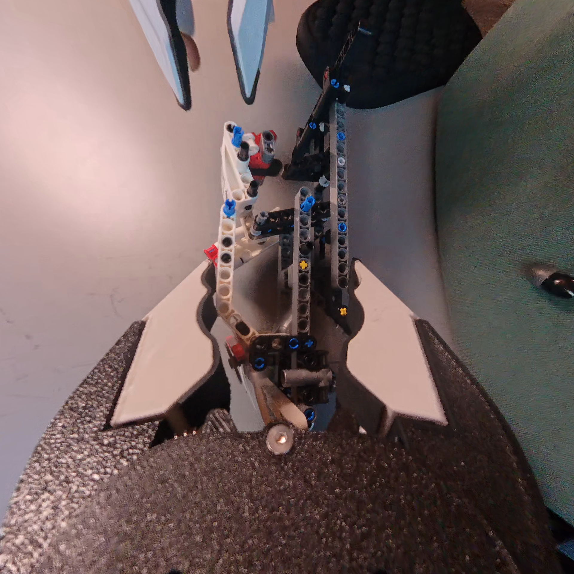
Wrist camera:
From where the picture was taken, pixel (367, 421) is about 6.9 centimeters away.
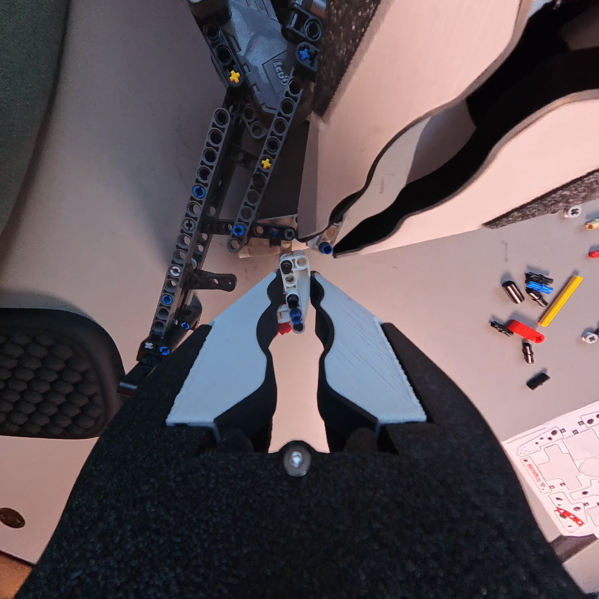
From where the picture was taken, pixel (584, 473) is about 21.8 centimeters away.
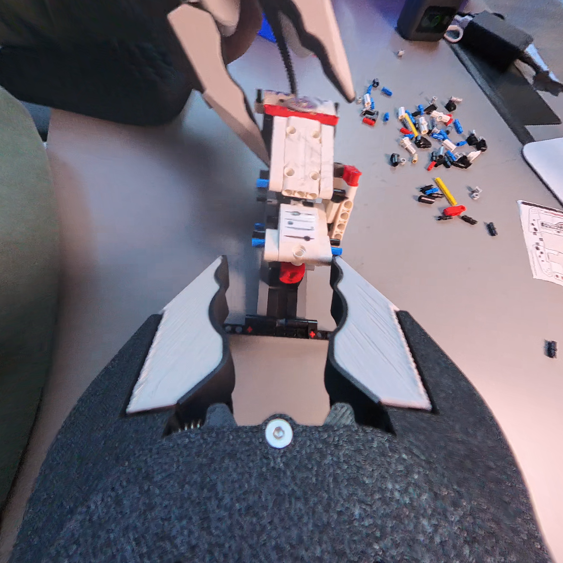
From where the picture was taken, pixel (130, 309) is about 18.4 centimeters away.
